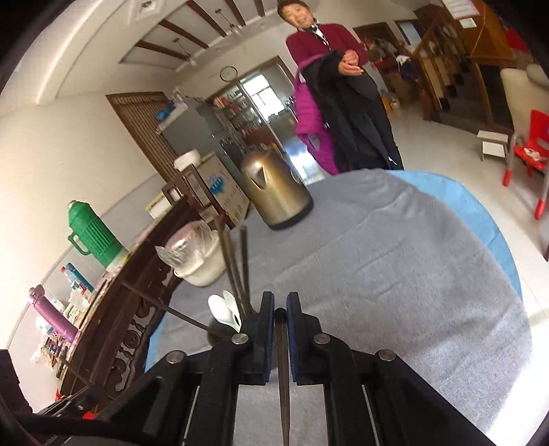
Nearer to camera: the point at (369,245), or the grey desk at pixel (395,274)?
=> The grey desk at pixel (395,274).
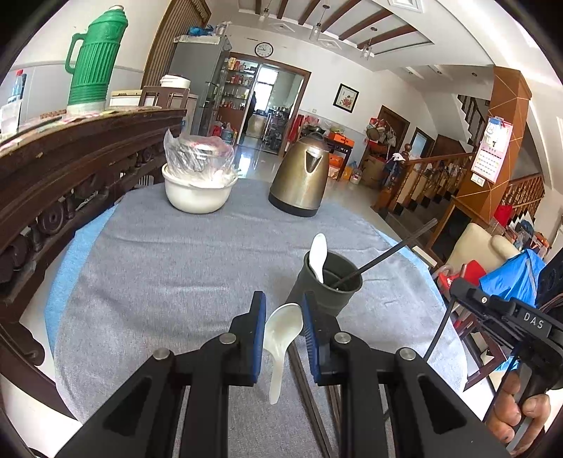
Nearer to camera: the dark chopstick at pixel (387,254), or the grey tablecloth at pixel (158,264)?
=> The dark chopstick.
